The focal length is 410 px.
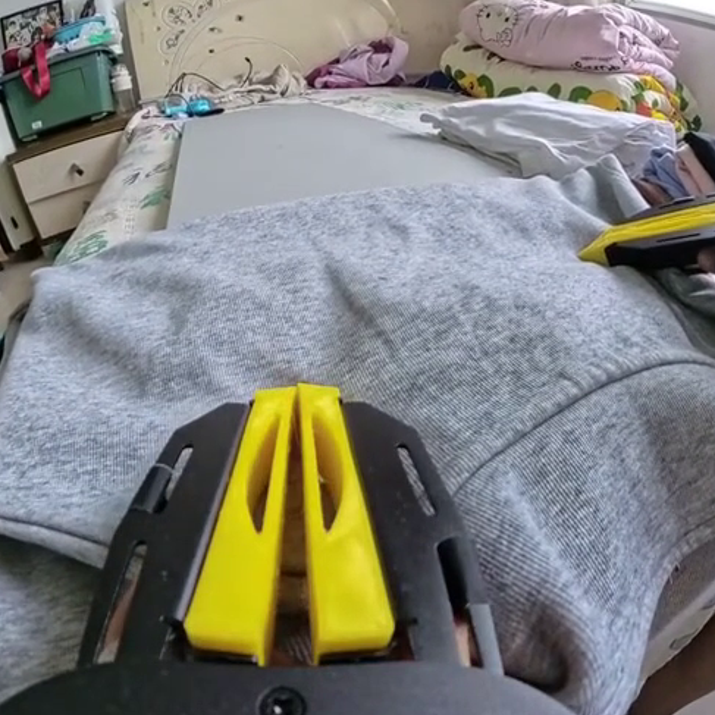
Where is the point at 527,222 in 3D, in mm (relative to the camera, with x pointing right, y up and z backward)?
(191, 149, -432)

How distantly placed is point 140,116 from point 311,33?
1.26 meters

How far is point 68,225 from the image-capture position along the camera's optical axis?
5.764 feet

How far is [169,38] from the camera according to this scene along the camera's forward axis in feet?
6.09

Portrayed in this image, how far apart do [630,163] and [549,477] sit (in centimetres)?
72.0

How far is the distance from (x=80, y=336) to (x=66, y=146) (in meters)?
2.01

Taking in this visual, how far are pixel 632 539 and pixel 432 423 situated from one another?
0.11m

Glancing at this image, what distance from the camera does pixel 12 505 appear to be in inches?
5.76

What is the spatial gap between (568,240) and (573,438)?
295 mm

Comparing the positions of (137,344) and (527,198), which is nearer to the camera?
(137,344)

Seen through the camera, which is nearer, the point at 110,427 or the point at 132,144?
the point at 110,427

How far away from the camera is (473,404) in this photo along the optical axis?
0.21 metres

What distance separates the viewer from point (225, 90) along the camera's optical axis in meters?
1.84

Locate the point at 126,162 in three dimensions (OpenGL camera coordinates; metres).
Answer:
(-0.640, 0.577, -0.997)

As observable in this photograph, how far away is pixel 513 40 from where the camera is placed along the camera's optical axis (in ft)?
5.18

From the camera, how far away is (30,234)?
1.76m

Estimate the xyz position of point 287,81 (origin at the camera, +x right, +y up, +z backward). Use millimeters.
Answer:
(-318, 1447, -1880)

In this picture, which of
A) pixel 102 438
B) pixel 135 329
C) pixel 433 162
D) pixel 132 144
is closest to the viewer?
pixel 102 438

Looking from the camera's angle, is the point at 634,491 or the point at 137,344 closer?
the point at 634,491

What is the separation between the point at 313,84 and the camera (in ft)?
7.07

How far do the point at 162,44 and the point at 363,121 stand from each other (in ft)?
5.90

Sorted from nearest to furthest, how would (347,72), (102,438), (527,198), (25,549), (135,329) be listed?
(25,549) → (102,438) → (135,329) → (527,198) → (347,72)

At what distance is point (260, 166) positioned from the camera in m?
0.64
